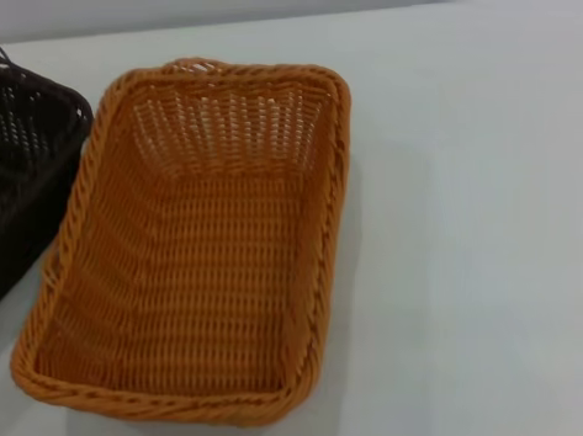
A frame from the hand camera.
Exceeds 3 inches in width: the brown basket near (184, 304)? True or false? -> true
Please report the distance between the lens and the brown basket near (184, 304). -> about 57.3 centimetres
